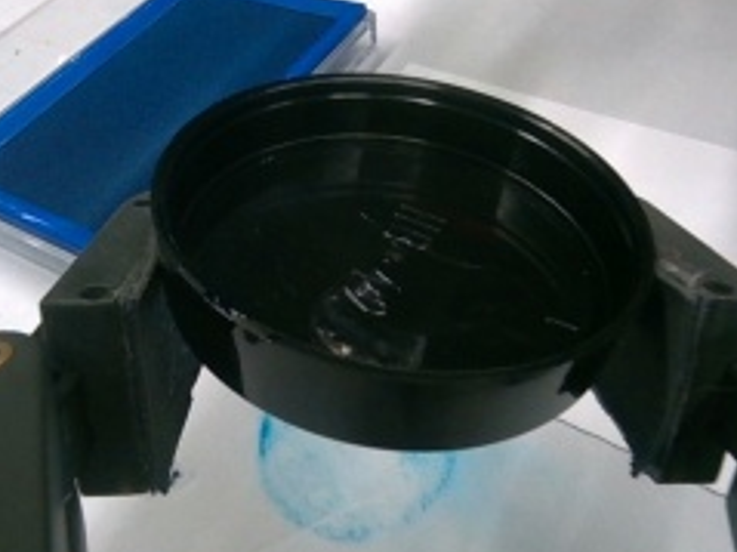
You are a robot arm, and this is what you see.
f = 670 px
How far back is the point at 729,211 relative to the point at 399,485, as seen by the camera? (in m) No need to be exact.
0.04
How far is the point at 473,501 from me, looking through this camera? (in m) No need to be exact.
0.14
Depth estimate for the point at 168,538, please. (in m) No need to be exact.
0.14
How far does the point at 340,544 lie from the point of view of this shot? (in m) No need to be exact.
0.14
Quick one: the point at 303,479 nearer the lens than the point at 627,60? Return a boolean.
true
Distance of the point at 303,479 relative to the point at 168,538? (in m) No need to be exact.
0.03
